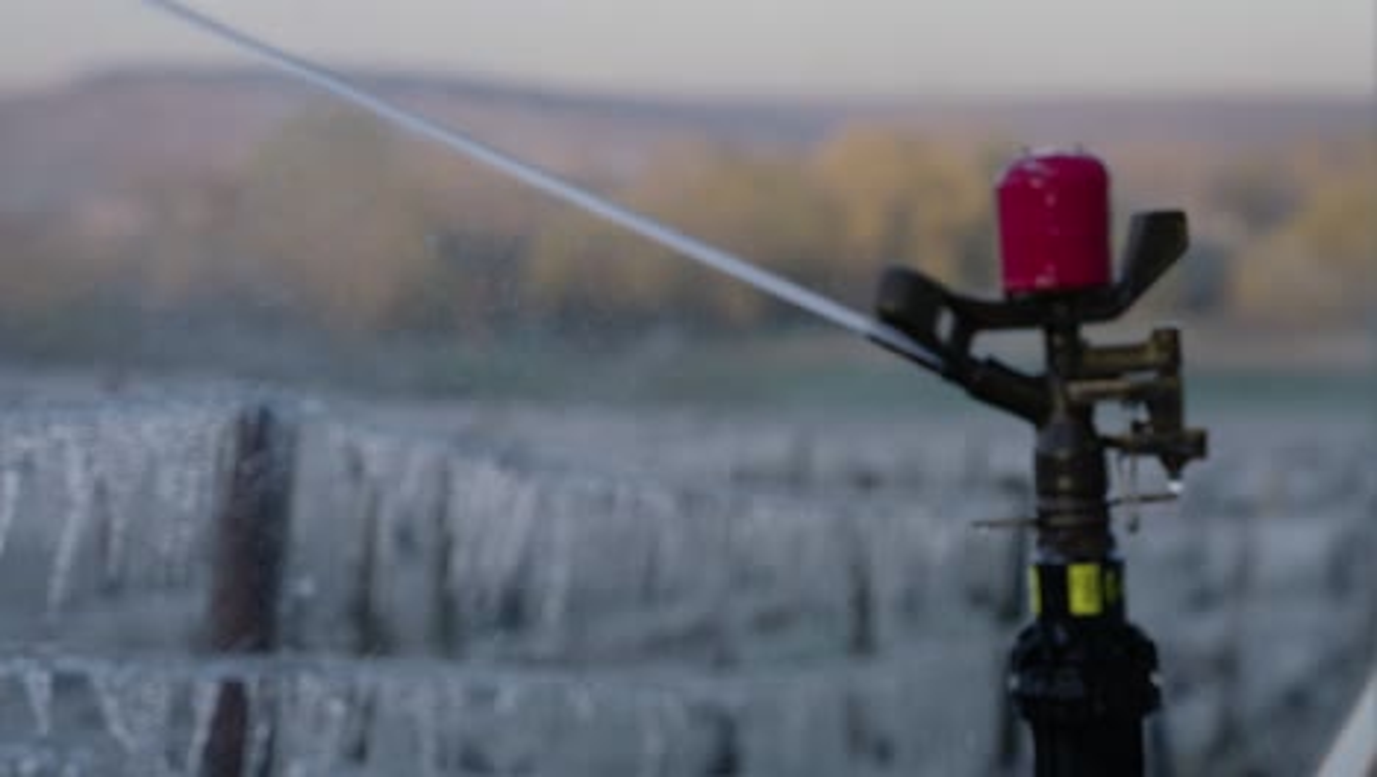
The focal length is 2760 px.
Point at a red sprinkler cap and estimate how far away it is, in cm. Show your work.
Position in the image: (1054, 222)
Edge pixels: (1048, 289), (1060, 151)
Apparent size = √((1060 - 1048)² + (289 - 151)²) = 139 px
Physical size ≈ 5.3 cm
Depth = focal length × physical size / apparent size = 2760 × 5.3 / 139 = 105.2 cm
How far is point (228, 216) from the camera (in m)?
1.397
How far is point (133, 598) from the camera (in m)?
1.297
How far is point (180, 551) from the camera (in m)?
1.306
